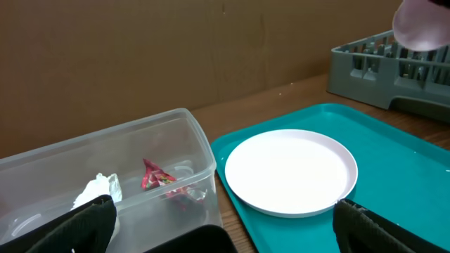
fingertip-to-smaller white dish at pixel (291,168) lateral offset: right by 101 mm
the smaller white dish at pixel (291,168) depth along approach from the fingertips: 216 mm
